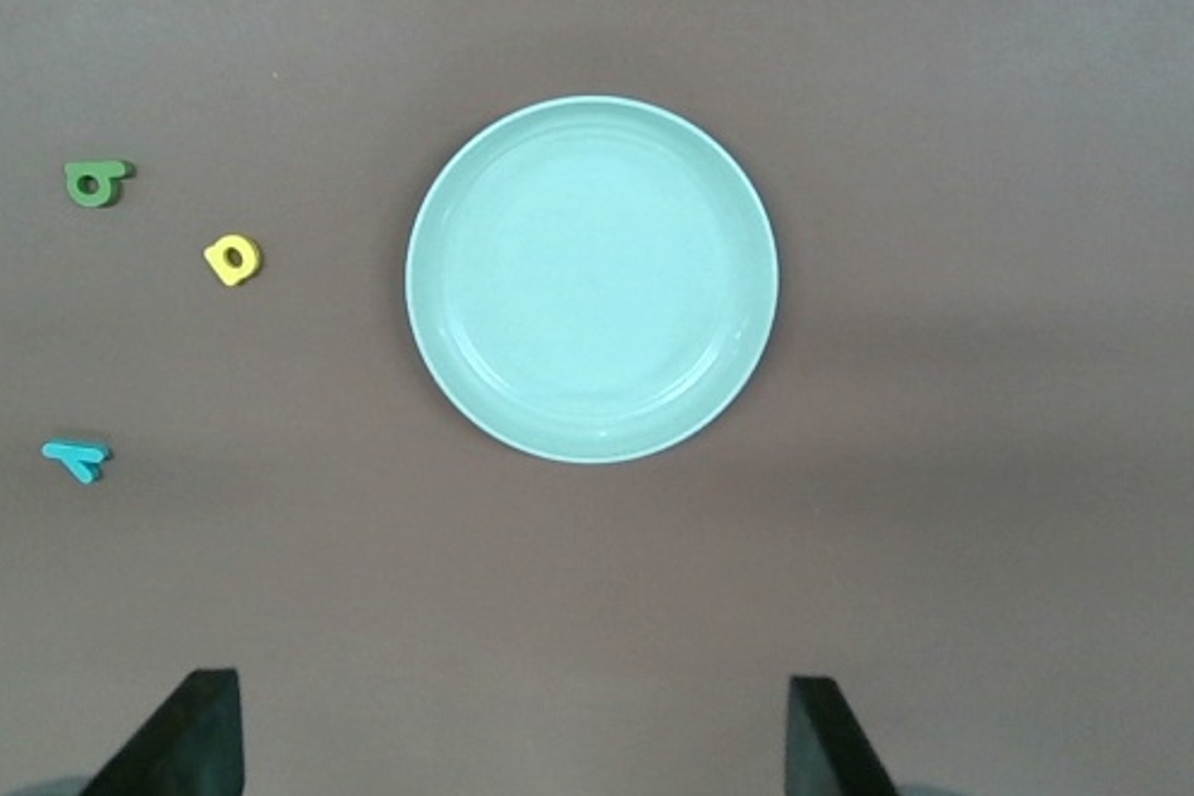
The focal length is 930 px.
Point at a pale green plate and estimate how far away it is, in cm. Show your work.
Position in the image: (593, 279)
Edge pixels: (460, 412), (723, 149)
Size in the image = sqrt((723 - 460)^2 + (412 - 149)^2) = 372 px
True size ≈ 20.0 cm
Distance from the camera = focal length * true size / size in the image = 930 * 20.0 / 372 = 50.0 cm
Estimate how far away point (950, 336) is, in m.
0.53
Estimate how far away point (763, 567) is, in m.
0.56
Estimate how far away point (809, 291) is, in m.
0.52
